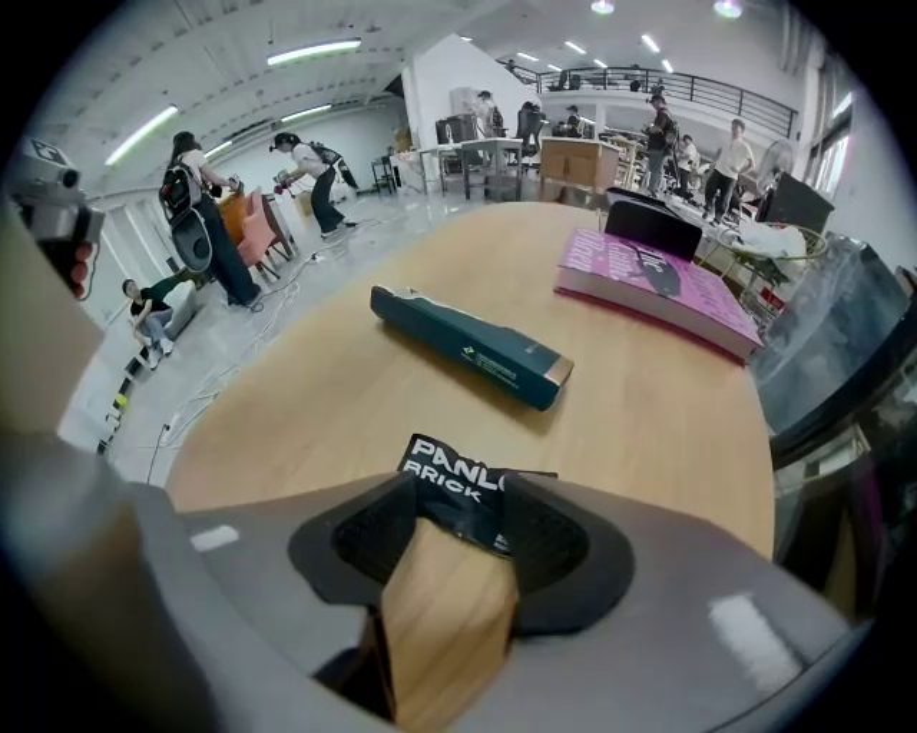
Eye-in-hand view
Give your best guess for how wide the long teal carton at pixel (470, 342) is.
Roughly 3.3 cm
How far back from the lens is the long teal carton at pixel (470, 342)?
Roughly 13.4 cm
